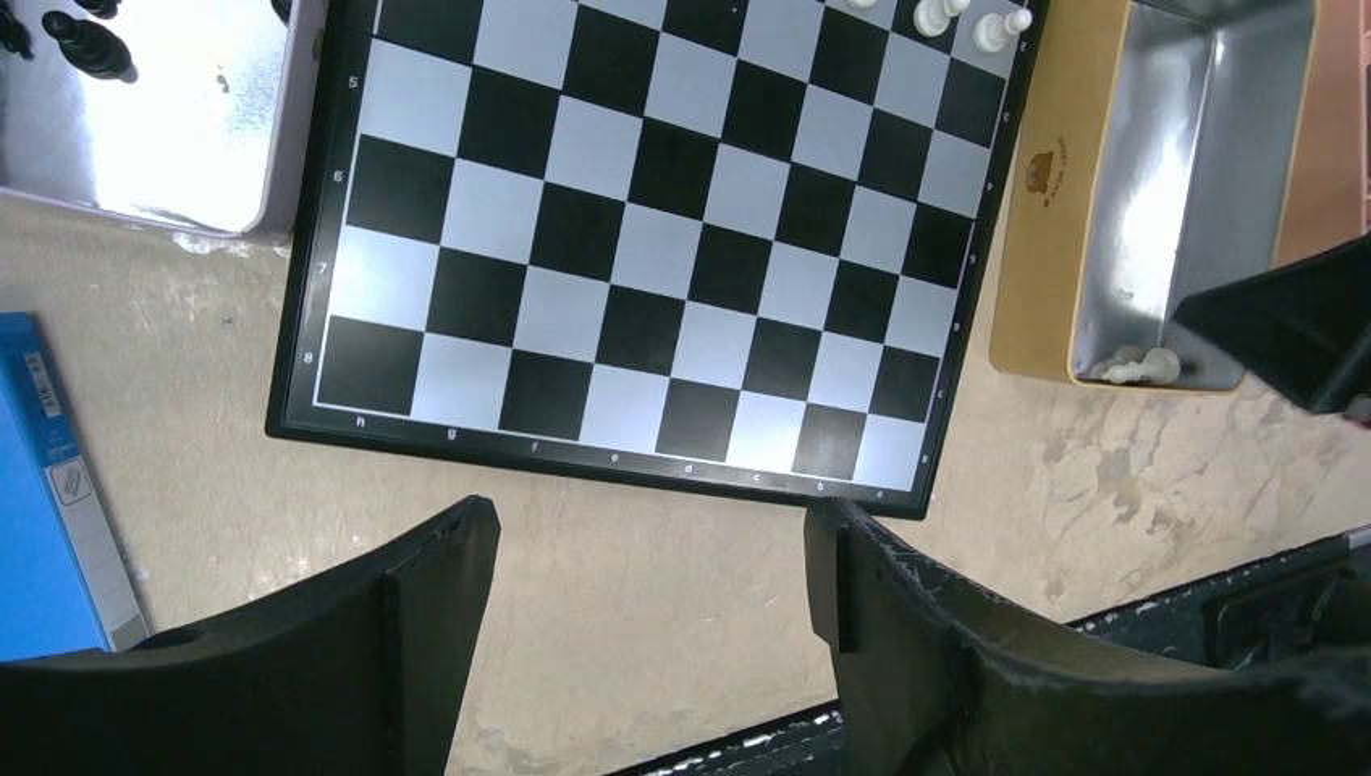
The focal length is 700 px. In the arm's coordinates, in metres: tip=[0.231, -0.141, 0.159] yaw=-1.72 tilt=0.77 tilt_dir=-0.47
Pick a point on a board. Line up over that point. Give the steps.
Board: pixel (649, 201)
Spot straight below the gripper: (574, 423)
Error right in the picture ≈ 0.029 m
Error up in the picture ≈ 0.086 m
Picture right, in the arm's axes = (cos(yaw), sin(yaw)) = (cos(-1.72), sin(-1.72)) = (-0.149, -0.989)
Picture up, in the arm's axes = (-sin(yaw), cos(yaw)) = (0.989, -0.149)
Move = error right × picture right + error up × picture up = 0.029 × (-0.149, -0.989) + 0.086 × (0.989, -0.149) = (0.081, -0.041) m
Target = tip + move = (0.231, -0.141) + (0.081, -0.041) = (0.312, -0.182) m
Length of the move = √(0.081² + (-0.041)²) = 0.091 m
Lined up before the move (within 0.02 m)? 0.091 ≥ 0.02, so no
